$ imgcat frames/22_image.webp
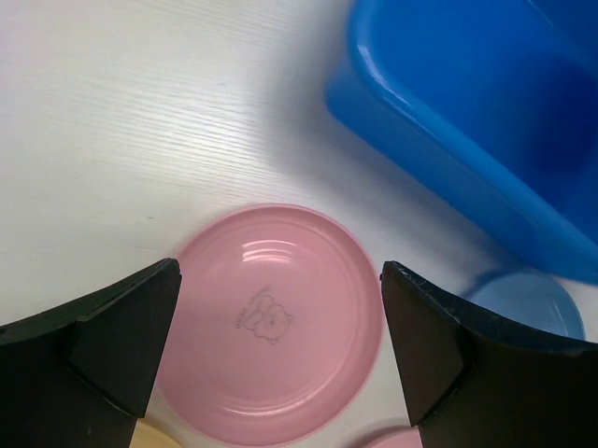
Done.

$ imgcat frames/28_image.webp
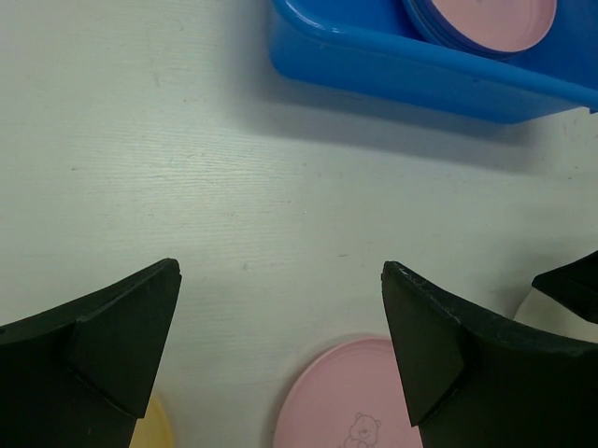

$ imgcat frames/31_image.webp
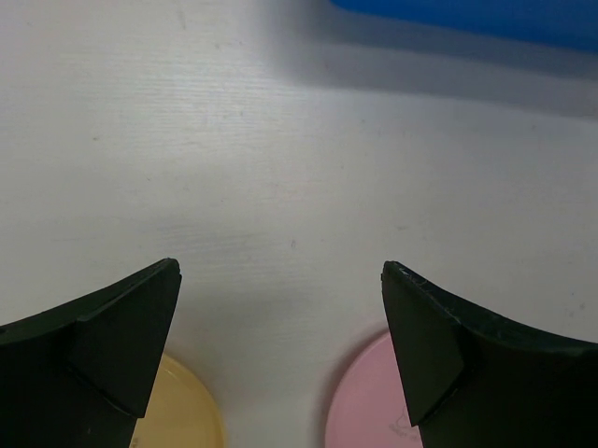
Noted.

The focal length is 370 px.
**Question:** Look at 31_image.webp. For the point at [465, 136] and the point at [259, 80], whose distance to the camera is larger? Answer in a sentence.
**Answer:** Comparing the point at [259, 80] and the point at [465, 136], the more distant object is the point at [465, 136].

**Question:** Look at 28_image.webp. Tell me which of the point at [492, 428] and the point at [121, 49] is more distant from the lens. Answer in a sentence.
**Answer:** From the camera's viewpoint, the farther of the point at [492, 428] and the point at [121, 49] is the point at [121, 49].

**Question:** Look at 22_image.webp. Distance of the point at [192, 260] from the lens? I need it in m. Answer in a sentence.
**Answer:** The camera depth at the point at [192, 260] is 0.289 metres.

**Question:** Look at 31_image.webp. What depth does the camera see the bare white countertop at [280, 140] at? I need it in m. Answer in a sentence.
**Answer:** The camera sees the bare white countertop at [280, 140] at a depth of 0.300 metres.

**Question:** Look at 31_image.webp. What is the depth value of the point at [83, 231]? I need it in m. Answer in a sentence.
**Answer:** The camera's distance to the point at [83, 231] comes out to 0.273 metres.

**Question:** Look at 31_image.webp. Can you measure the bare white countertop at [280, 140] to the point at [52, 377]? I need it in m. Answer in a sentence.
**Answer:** The distance of the bare white countertop at [280, 140] from the point at [52, 377] is about 0.251 metres.

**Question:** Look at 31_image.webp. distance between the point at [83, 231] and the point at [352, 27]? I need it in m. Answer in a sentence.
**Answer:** The real-world distance between the point at [83, 231] and the point at [352, 27] is approximately 0.271 metres.

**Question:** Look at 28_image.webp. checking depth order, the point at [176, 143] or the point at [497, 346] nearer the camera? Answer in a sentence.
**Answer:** Of the point at [497, 346] and the point at [176, 143], the one nearer the lens is the point at [497, 346].

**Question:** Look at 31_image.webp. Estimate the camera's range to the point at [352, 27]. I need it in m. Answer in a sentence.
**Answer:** The estimated depth of the point at [352, 27] from the camera is 0.306 metres.

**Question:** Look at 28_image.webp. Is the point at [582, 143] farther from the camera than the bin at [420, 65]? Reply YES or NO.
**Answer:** YES.

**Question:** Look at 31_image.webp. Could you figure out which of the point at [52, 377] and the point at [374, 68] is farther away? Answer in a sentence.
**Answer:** In terms of distance to the camera, between the point at [52, 377] and the point at [374, 68] the larger belongs to the point at [374, 68].

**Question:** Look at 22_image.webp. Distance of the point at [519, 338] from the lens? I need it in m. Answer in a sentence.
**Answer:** By my estimate, the point at [519, 338] is 0.071 metres from the camera.

